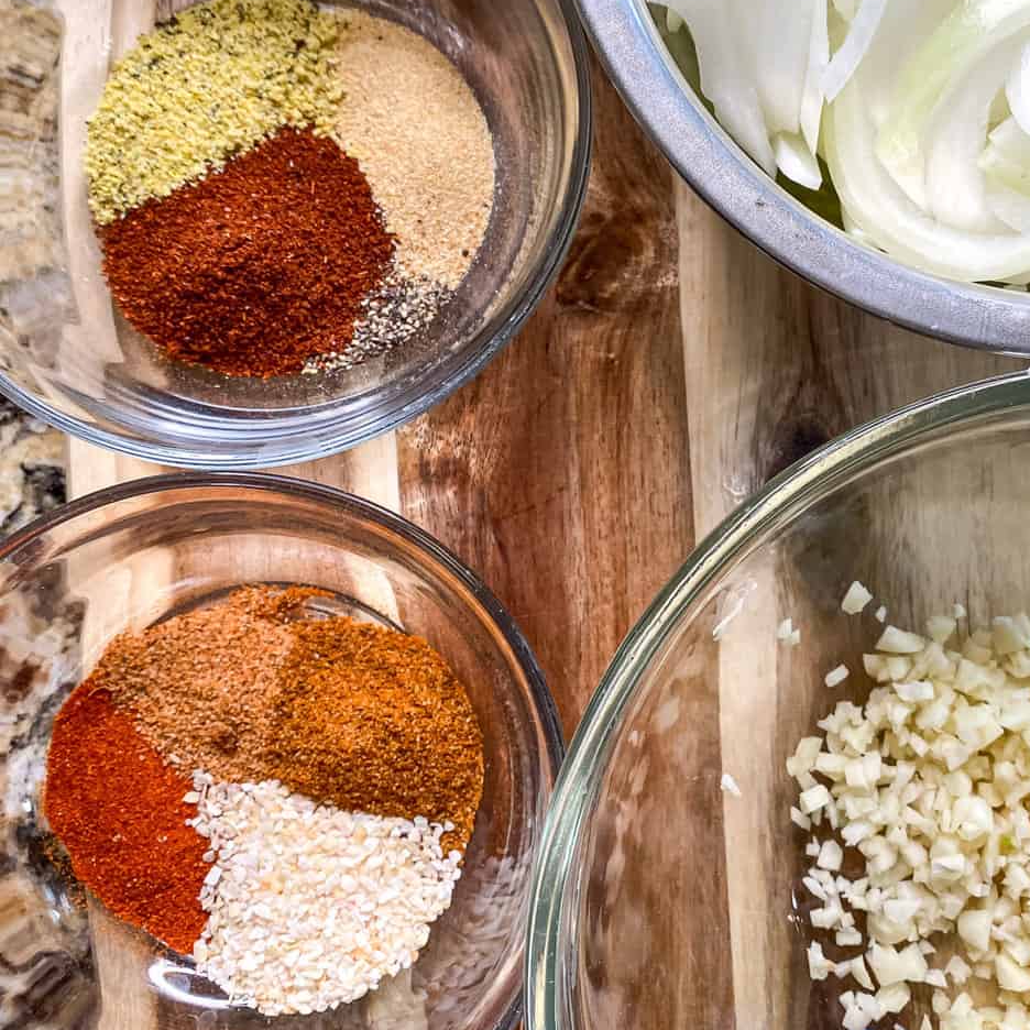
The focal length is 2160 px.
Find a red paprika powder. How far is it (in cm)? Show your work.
Location: (252, 258)
Opposite edges: (119, 307), (379, 216)
Apparent span = √((379 − 119)² + (307 − 216)²) = 275 px
True span ≈ 5.2 cm
Distance = focal length × true span / apparent span = 2160 × 5.2 / 275 = 40.8 cm
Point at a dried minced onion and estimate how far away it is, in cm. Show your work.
Location: (313, 895)
Opposite edges: (203, 891), (449, 902)
Apparent span = √((449 − 203)² + (902 − 891)²) = 246 px
True span ≈ 4.7 cm
Distance = focal length × true span / apparent span = 2160 × 4.7 / 246 = 41.3 cm
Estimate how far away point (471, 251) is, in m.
0.415
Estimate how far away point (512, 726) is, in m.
0.420
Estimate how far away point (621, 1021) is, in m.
0.400
